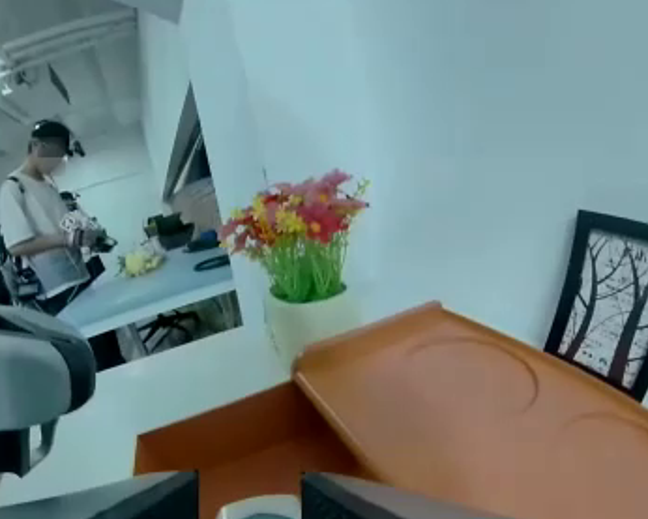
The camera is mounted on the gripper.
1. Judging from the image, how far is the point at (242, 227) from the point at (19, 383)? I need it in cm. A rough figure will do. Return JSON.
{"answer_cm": 26}
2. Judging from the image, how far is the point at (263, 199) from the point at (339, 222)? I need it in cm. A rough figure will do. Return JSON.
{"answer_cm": 8}
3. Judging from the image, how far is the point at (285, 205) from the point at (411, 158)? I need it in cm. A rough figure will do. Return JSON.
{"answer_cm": 28}
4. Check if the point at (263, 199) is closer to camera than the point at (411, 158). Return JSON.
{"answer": true}
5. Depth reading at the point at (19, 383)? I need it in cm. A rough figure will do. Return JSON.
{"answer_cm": 4}
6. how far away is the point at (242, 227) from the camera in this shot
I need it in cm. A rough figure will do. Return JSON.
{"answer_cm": 29}
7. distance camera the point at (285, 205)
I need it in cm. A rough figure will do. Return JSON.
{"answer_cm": 23}
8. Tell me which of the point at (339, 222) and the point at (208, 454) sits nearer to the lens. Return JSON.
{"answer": "point at (208, 454)"}
